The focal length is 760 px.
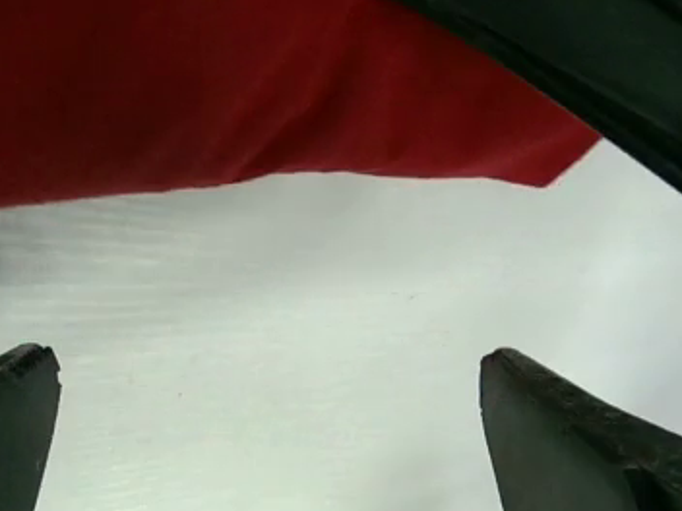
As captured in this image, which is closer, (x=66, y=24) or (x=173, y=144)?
(x=66, y=24)

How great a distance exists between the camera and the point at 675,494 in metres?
0.077

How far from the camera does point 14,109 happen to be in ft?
0.360

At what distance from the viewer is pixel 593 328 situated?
34.6cm

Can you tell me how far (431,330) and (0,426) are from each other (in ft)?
0.569

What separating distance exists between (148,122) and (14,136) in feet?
0.071

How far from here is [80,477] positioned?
21.6cm

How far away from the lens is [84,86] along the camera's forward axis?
11.5 cm

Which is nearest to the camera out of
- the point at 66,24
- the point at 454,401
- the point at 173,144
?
the point at 66,24

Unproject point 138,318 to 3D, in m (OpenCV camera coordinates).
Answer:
(-0.050, 0.016, 0.184)

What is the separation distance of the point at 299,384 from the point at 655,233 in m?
0.165

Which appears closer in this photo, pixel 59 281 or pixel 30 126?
pixel 30 126

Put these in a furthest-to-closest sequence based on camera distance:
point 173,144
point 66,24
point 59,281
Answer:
point 59,281, point 173,144, point 66,24

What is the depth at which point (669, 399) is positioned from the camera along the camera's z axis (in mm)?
498

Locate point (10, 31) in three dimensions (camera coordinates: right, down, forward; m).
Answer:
(-0.046, -0.031, 0.103)

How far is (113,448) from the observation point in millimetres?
215

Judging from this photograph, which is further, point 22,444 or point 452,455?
point 452,455

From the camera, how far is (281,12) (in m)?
0.126

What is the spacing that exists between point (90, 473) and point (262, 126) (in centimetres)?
13.1

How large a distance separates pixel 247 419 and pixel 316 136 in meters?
0.124

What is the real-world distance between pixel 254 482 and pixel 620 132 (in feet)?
0.628

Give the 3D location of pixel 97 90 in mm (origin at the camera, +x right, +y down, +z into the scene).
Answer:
(-38, -26, 116)

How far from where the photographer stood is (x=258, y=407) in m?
0.241
